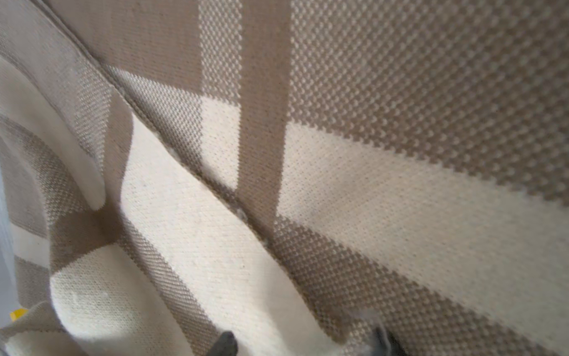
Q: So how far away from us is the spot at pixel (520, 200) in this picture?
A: It's roughly 5.7 cm from the lens.
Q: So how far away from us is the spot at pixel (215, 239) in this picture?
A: It's roughly 11.2 cm from the lens.
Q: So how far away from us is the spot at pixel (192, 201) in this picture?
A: It's roughly 11.7 cm from the lens.
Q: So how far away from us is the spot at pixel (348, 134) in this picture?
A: It's roughly 7.6 cm from the lens.
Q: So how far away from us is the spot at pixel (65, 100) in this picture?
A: It's roughly 16.9 cm from the lens.
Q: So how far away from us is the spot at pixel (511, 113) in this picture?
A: It's roughly 5.4 cm from the lens.
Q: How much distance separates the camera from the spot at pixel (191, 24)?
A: Roughly 10.2 cm.
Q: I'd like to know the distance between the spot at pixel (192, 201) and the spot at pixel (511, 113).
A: Just about 10.7 cm.
